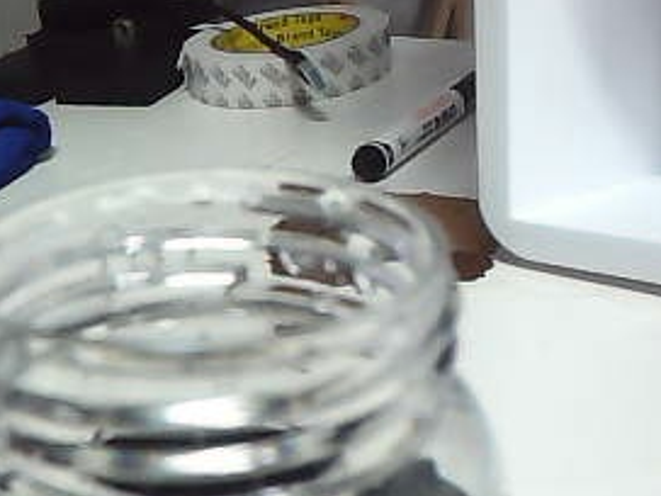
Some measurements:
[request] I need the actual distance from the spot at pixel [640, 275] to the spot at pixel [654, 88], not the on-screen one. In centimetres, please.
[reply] 6.7
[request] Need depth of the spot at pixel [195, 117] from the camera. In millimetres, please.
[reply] 602
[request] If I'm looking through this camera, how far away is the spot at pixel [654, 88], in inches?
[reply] 15.2
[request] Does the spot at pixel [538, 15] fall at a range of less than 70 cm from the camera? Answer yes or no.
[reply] yes
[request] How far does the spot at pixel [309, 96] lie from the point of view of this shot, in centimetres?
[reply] 60.0
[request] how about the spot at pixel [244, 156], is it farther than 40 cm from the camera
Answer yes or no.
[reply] yes
